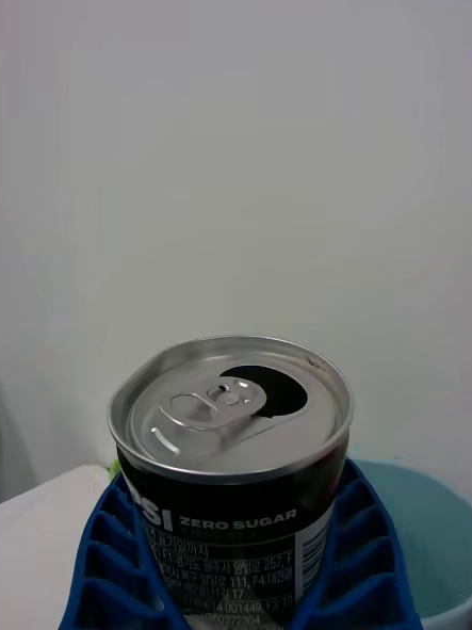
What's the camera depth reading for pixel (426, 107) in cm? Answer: 28.2
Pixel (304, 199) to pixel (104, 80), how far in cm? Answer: 34.2
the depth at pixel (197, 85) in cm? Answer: 42.6
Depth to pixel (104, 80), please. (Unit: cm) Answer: 53.3
